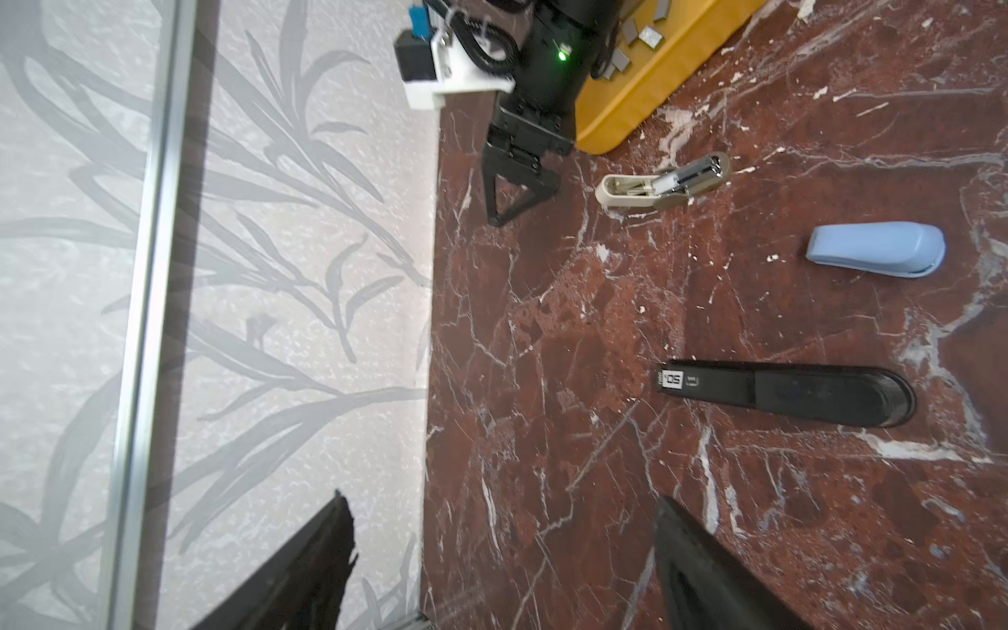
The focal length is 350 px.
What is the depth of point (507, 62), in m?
0.264
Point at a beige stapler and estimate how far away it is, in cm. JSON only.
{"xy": [663, 185], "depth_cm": 33.2}
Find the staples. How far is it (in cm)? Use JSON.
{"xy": [649, 37], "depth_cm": 36.3}
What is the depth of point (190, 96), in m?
0.486
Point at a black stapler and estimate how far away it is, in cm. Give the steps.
Location: (790, 392)
Edges: (784, 415), (787, 364)
Apparent size = √((787 - 784)² + (415 - 364)²) = 51 px
True size ≈ 3.1 cm
Depth = focal length × true size / apparent size = 350 × 3.1 / 51 = 21.3 cm
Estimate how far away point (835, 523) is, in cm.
24.5
